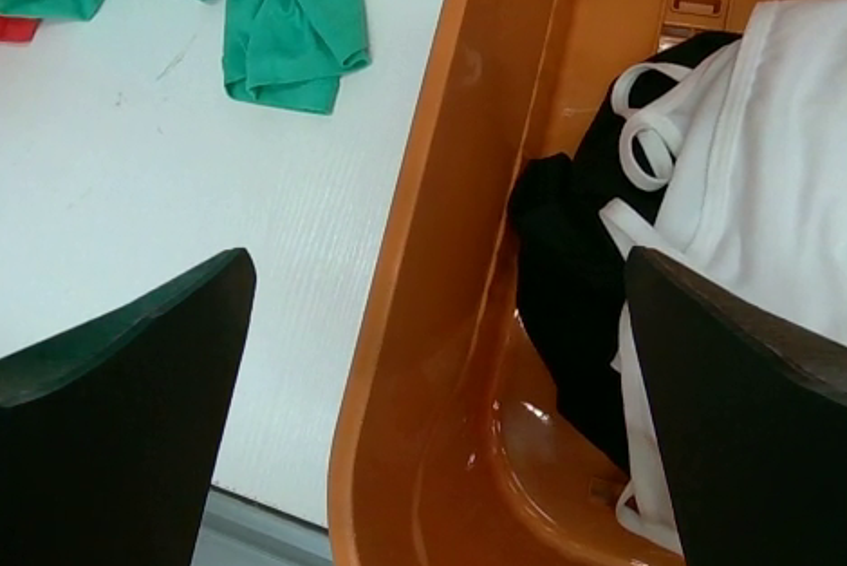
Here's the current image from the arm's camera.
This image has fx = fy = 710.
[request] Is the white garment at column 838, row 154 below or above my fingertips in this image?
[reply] Above.
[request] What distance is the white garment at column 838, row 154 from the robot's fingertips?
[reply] 175 millimetres.
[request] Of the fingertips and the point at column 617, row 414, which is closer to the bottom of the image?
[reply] The point at column 617, row 414.
